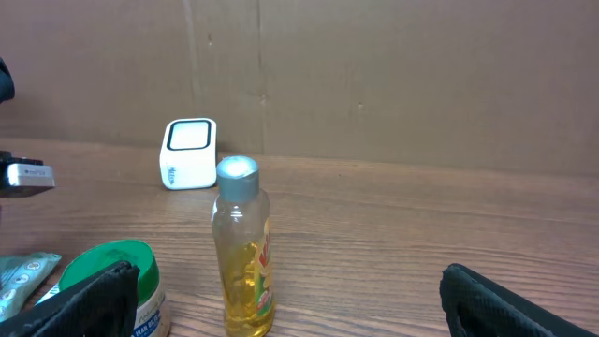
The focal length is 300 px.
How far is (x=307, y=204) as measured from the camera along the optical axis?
18.73 inches

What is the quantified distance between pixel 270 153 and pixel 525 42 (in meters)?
0.50

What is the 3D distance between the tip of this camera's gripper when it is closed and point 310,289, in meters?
0.25

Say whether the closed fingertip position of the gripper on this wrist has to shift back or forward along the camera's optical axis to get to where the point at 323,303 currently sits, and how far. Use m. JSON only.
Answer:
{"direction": "forward", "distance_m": 0.212}

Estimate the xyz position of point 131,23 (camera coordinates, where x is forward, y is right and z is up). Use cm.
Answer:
(59.2, -32.6, 28.2)

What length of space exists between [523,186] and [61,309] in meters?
0.65

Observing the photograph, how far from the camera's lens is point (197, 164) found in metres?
0.50

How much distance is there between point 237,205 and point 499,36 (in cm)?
52.8

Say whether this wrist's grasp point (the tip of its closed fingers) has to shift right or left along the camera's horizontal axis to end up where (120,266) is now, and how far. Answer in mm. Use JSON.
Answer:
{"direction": "left", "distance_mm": 51}

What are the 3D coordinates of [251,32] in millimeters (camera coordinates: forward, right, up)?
(561, -85, 250)

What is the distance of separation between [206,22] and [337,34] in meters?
0.25

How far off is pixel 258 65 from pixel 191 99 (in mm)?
167

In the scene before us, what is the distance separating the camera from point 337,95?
58.1 cm

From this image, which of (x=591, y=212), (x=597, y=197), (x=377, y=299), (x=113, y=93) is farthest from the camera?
(x=113, y=93)

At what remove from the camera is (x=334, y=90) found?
1.900ft

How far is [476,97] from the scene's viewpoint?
541 mm

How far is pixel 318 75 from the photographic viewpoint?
573 millimetres

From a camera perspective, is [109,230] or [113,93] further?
[113,93]

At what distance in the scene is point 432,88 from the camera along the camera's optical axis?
54.8 centimetres

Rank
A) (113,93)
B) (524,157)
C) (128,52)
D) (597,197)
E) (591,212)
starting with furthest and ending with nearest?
(113,93) → (128,52) → (524,157) → (597,197) → (591,212)

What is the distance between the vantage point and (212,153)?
20.01 inches

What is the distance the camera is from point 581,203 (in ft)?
1.59

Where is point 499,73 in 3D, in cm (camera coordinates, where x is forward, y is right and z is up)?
(52.0, 35.0, 16.2)

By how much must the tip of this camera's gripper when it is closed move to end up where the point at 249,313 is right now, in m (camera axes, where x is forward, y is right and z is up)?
(0.164, -0.040, -0.090)

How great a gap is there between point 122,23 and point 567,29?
78.9 centimetres

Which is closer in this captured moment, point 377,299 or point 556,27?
point 377,299
